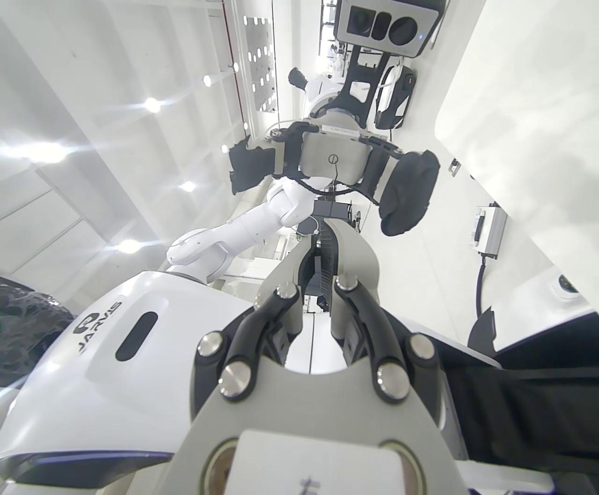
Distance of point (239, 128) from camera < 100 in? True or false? false
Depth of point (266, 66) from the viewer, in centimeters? 619.7 cm
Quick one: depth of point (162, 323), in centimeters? 33.0 cm
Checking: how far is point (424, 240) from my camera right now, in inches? 72.8 in
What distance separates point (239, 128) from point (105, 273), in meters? 5.206 m
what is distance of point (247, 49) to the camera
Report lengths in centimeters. 599.0 cm
